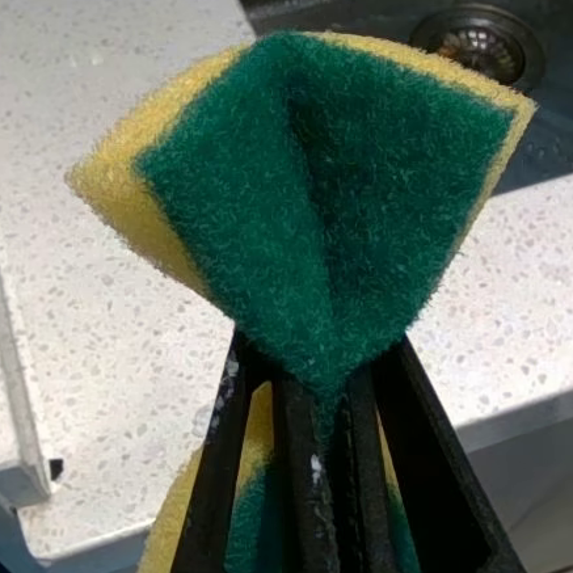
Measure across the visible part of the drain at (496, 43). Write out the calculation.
Physical size ≈ 11.0 cm
Opposite edges: (429, 15), (543, 63)
Apparent size = √((543 - 429)² + (63 - 15)²) = 124 px
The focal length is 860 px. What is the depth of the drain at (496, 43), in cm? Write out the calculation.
Depth = focal length · physical size / apparent size = 860 · 11.0 / 124 = 76.3 cm
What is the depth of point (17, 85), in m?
0.432
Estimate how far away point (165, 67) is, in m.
0.427
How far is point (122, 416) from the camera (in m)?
0.345
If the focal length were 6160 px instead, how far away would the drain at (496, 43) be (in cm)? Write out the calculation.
Depth = focal length · physical size / apparent size = 6160 · 11.0 / 124 = 546.5 cm
